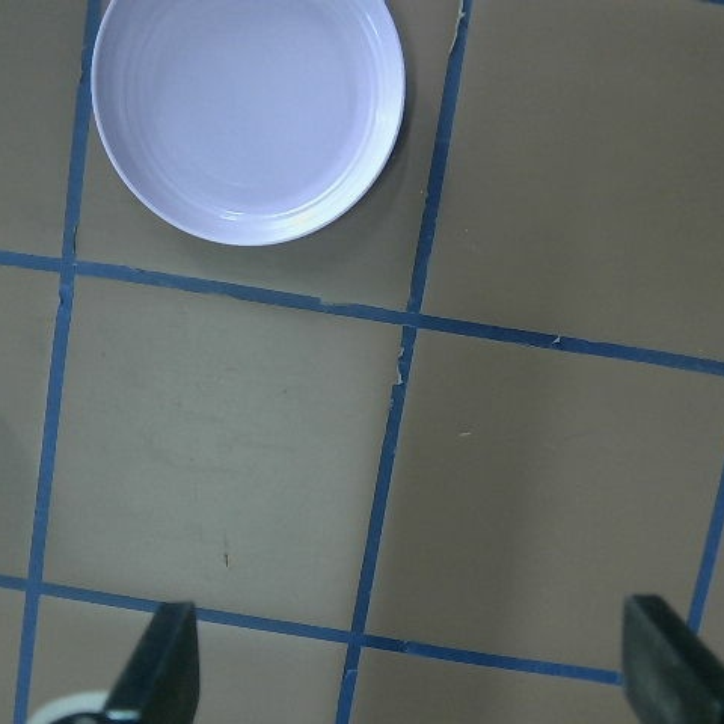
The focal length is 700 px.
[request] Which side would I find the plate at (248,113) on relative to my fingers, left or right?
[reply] left
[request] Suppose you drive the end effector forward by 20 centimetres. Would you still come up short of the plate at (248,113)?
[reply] yes
